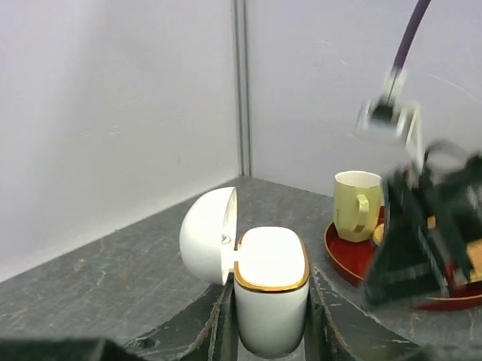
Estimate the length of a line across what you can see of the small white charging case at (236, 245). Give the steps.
True span ≈ 5.7 cm
Endpoints: (201, 197), (302, 334)
Span in pixels = sqrt((302 - 201)^2 + (334 - 197)^2) = 170 px
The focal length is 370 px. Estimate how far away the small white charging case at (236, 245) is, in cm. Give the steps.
Depth = focal length * true span / span in pixels = 370 * 5.7 / 170 = 12.4 cm
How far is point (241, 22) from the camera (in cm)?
86.1
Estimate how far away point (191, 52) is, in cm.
79.2
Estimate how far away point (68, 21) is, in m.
0.58
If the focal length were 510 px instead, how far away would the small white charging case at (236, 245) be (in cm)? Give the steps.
Depth = focal length * true span / span in pixels = 510 * 5.7 / 170 = 17.1 cm
